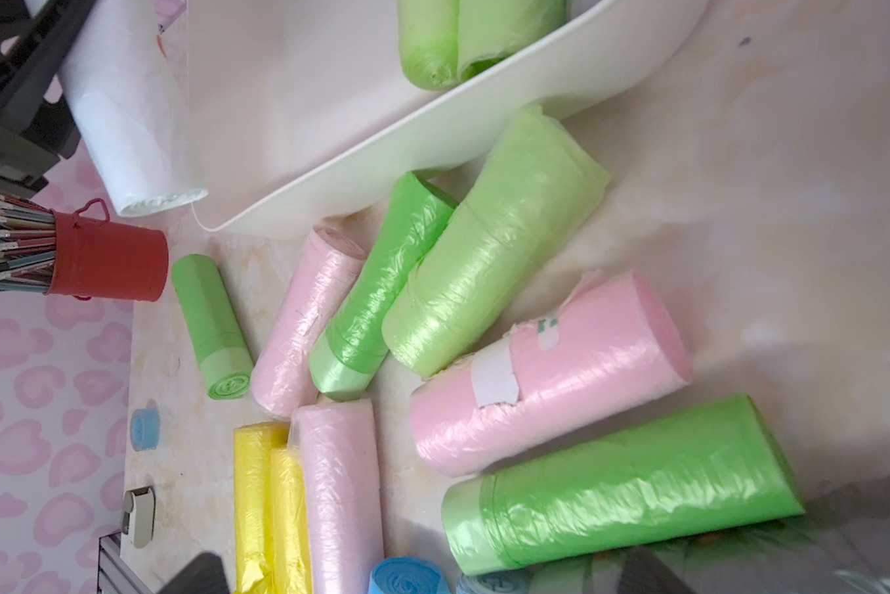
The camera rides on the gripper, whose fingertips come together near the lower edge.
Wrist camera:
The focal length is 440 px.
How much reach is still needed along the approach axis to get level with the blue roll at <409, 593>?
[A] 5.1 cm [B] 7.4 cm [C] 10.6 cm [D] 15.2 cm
C
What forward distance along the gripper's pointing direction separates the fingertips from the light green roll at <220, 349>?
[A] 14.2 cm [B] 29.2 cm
B
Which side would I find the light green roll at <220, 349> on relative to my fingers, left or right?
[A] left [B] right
A
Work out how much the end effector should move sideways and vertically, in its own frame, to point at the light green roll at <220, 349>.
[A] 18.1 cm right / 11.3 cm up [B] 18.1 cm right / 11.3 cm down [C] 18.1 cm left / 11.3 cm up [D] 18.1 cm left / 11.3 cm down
D
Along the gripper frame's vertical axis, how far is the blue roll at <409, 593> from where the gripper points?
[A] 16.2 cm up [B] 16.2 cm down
B
